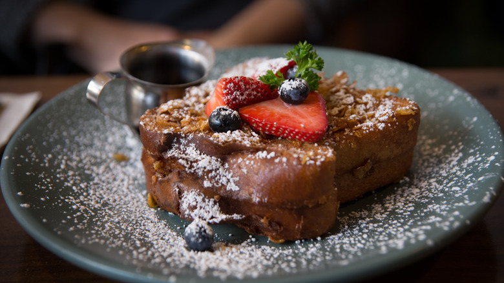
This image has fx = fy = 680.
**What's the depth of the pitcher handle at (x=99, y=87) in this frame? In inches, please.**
It's about 13.7 in away.

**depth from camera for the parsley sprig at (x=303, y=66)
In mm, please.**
324 mm or so.

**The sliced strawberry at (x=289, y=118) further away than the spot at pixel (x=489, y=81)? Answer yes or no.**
No.

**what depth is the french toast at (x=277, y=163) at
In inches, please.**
The french toast at (x=277, y=163) sits about 11.4 in away.

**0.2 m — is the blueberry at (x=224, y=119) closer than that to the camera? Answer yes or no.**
No.

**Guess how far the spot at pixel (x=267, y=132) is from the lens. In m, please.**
Maybe 0.308 m.

